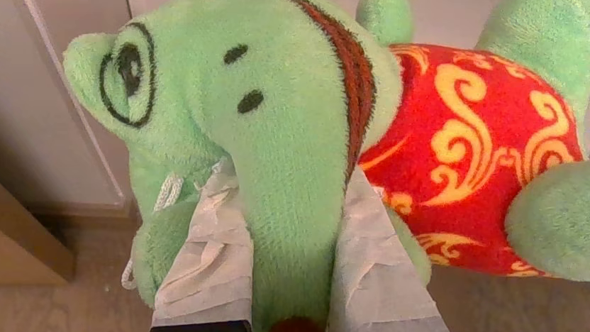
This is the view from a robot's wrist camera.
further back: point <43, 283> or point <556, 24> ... Point <43, 283>.
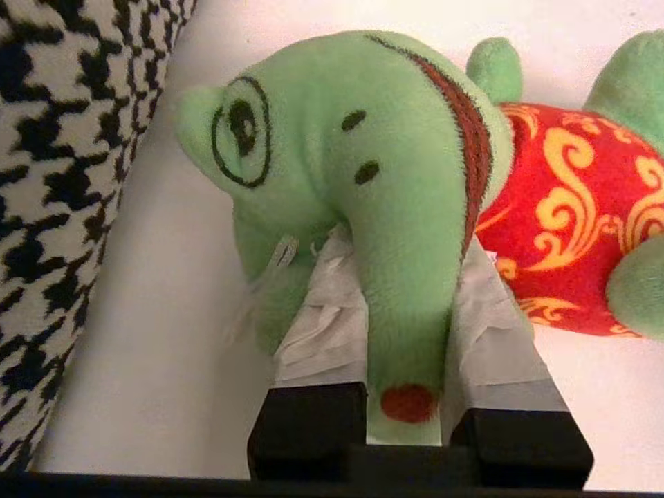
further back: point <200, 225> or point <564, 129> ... Point <200, 225>.
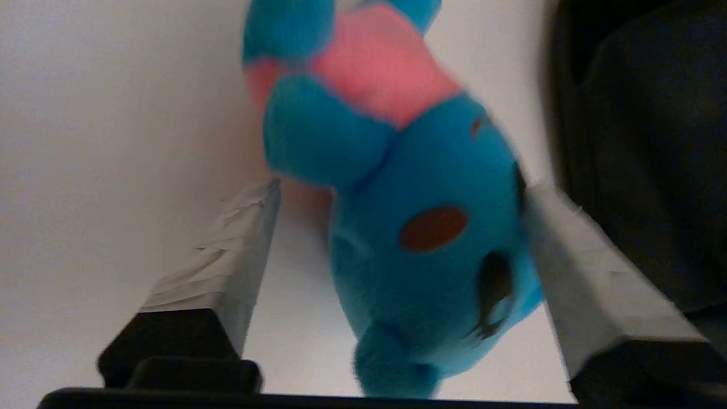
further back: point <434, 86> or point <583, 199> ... Point <583, 199>.
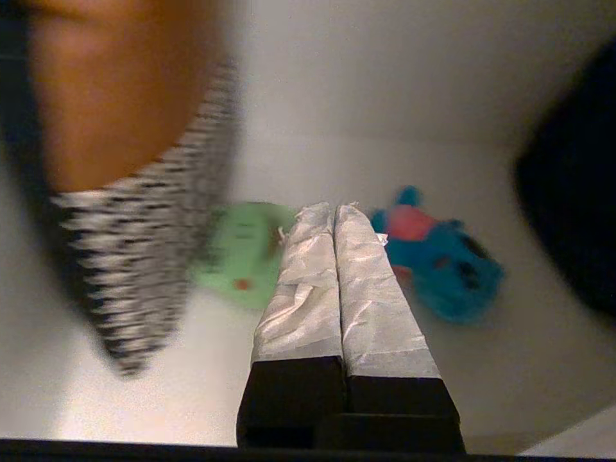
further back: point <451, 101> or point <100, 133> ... Point <451, 101>.
